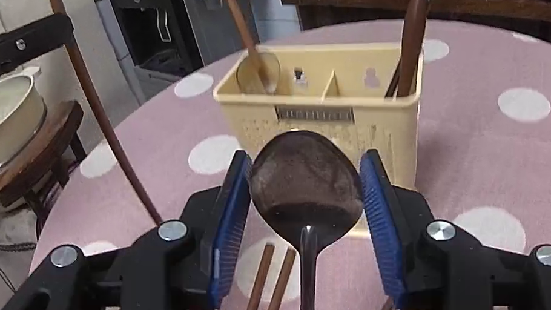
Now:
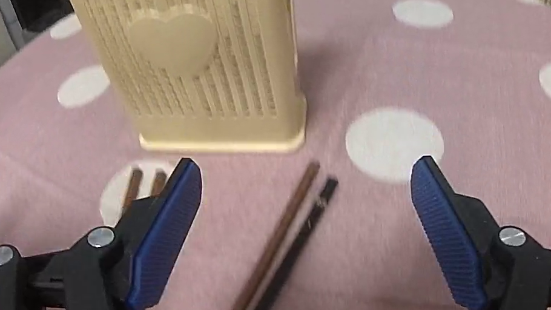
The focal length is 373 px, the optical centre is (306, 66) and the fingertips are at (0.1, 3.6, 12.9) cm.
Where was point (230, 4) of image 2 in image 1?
[371, 142]
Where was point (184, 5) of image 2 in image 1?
[332, 138]
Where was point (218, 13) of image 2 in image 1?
[360, 147]
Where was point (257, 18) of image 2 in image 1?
[393, 155]
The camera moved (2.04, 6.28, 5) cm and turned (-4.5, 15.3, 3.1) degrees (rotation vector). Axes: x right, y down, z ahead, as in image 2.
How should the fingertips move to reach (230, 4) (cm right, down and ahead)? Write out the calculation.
Same point in image 1: (371, 142)
Lens distortion: small
Corrected for the turn = (371, 142) rotated by (4.5, -15.3, -3.1) degrees = (274, 110)
Parallax in y = 110 − 4 = 106 px
Pixels from centre = 110 − 66 = 44 px
Depth = (focal length × move down − pixels from centre × move ahead) ÷ parallax = (373 × 6.28 − 44 × 5) ÷ 106 = (2342.44 − 220) ÷ 106 = 2122.44 ÷ 106 = 20.0 cm
Right of the camera = (x − centre x) × depth ÷ focal length = (230 − 306) × 20.0 ÷ 373 = -4.1 cm
Down from the camera = (y − centre y) × depth ÷ focal length = (4 − 66) × 20.0 ÷ 373 = -3.3 cm
Offset = (right, down, depth) − fingertips = (-4.1, -3.3, 20.0) − (0.1, 3.6, 12.9) = (-4.2, -6.9, 7.1) cm
Between the fingers? no
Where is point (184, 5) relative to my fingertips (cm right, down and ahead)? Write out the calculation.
Same point in image 1: (332, 138)
Lens distortion: small
Corrected for the turn = (332, 138) rotated by (4.5, -15.3, -3.1) degrees = (235, 110)
Parallax in y = 110 − 5 = 105 px
Pixels from centre = 110 − 66 = 44 px
Depth = (focal length × move down − pixels from centre × move ahead) ÷ parallax = (373 × 6.28 − 44 × 5) ÷ 105 = (2342.44 − 220) ÷ 105 = 2122.44 ÷ 105 = 20.2 cm
Right of the camera ≈ -6.9 cm
Down from the camera ≈ -3.5 cm
Offset = (right, down, depth) − fingertips = (-6.9, -3.5, 20.2) − (0.1, 3.6, 12.9) = (-7.0, -7.1, 7.3) cm
Between the fingers? no
